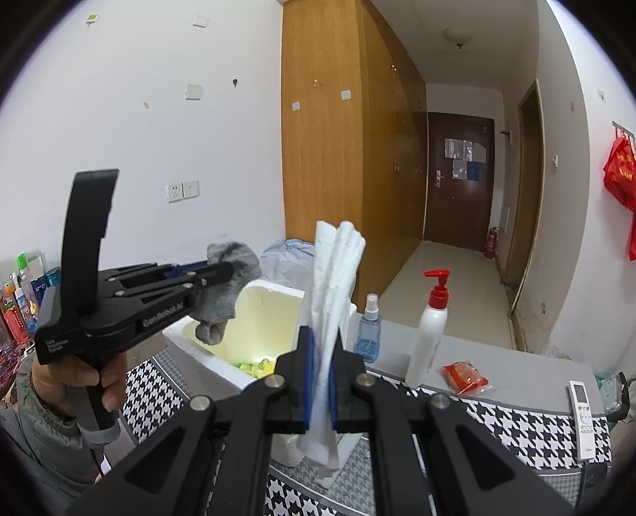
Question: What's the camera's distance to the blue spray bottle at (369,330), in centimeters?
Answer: The blue spray bottle at (369,330) lies at roughly 39.7 centimeters from the camera.

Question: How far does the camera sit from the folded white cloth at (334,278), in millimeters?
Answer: The folded white cloth at (334,278) has a depth from the camera of 116 millimeters.

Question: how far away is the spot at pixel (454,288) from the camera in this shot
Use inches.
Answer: The camera is separated from the spot at pixel (454,288) by 84.9 inches.

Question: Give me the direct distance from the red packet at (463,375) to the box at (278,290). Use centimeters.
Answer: The distance separating the red packet at (463,375) and the box at (278,290) is roughly 33.5 centimeters.

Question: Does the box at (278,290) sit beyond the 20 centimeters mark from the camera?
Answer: Yes

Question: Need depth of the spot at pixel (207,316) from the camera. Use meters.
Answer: In camera coordinates, the spot at pixel (207,316) has a depth of 0.203 meters.

